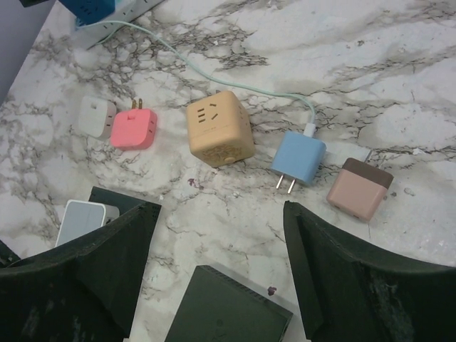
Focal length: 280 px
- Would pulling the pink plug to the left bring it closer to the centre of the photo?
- no
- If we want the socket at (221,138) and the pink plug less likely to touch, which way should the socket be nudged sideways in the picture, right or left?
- right
